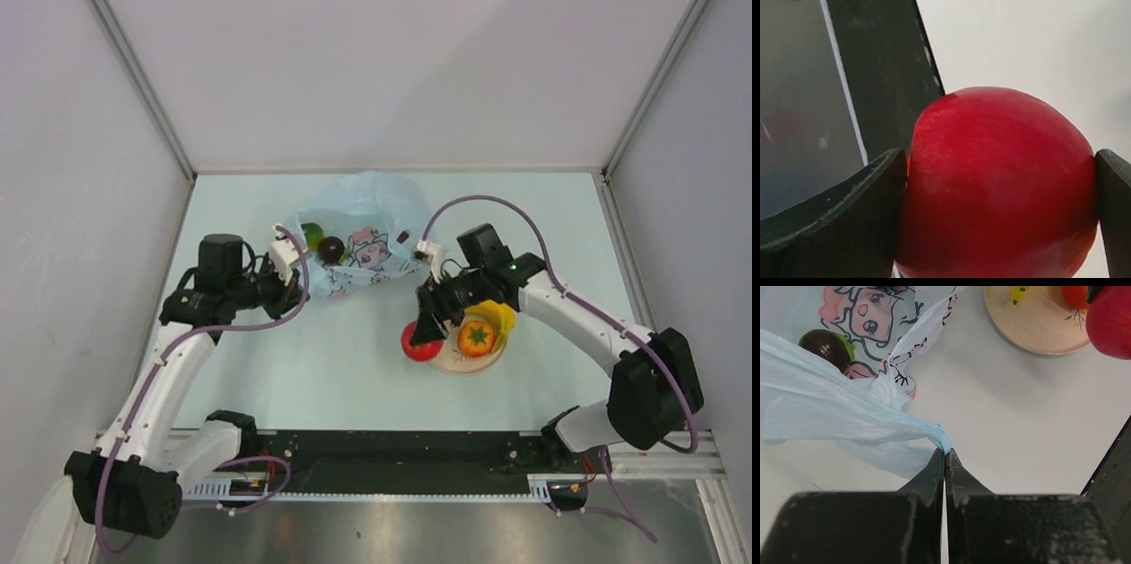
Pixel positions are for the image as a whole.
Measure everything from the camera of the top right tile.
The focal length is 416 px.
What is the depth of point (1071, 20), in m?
0.30
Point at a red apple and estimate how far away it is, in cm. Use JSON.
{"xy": [998, 196], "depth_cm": 11.5}
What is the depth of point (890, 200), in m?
0.12
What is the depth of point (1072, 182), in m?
0.12
